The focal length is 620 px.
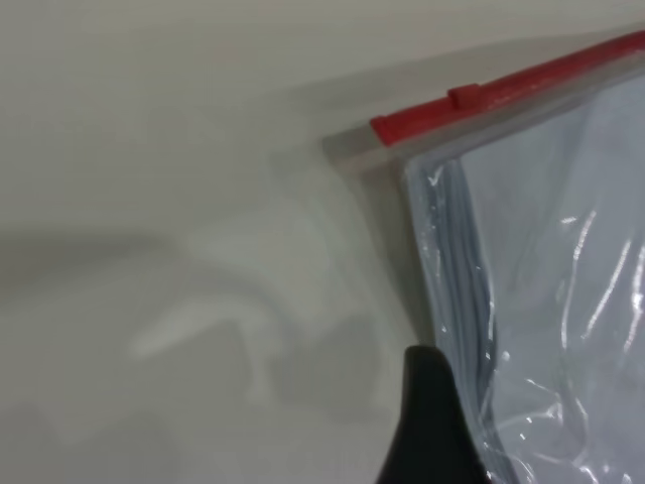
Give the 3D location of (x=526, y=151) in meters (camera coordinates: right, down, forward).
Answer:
(0.078, -0.039, 0.246)

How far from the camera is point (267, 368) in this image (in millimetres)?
210

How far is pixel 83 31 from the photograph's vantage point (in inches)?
7.80

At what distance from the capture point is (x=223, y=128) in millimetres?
213

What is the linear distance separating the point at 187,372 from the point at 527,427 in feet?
0.43

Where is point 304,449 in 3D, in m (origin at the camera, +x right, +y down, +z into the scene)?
(-0.008, 0.068, 0.212)

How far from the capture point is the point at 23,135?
18.8 cm

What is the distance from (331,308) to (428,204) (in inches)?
2.10

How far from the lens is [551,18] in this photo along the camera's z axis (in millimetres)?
278

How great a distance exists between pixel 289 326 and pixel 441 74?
121 mm

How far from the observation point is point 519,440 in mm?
238

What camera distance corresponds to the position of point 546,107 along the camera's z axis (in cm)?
25.5

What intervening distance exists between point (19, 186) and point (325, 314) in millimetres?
106

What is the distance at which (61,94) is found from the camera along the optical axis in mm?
194

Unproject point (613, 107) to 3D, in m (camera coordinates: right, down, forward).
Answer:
(0.123, -0.062, 0.270)

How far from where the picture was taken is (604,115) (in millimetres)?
268

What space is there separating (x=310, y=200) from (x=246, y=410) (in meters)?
0.08
